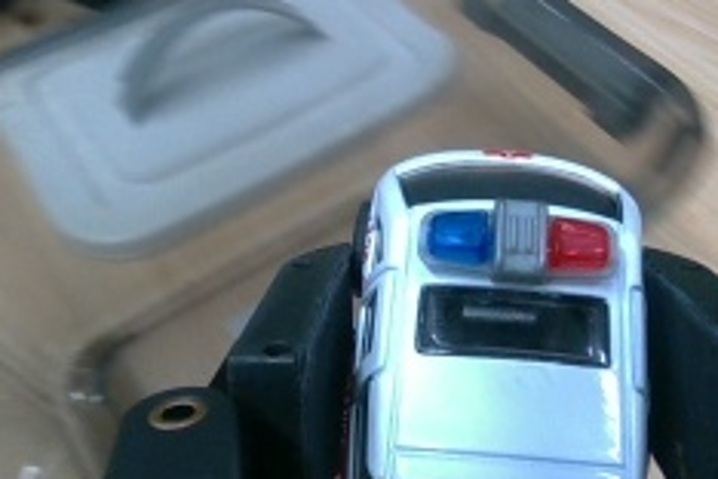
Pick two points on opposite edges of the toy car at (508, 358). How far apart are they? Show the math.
Actual span ≈ 3.8 cm
Endpoints: (356, 353), (641, 364)
Span in the image = √((641 - 356)² + (364 - 353)²) = 285 px
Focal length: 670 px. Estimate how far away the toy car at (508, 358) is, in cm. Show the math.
Depth = focal length × actual span / span in the image = 670 × 3.8 / 285 = 8.9 cm
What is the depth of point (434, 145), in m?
0.366
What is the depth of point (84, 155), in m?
0.348
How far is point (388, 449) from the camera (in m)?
0.082
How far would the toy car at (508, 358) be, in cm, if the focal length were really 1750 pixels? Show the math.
Depth = focal length × actual span / span in the image = 1750 × 3.8 / 285 = 23.3 cm
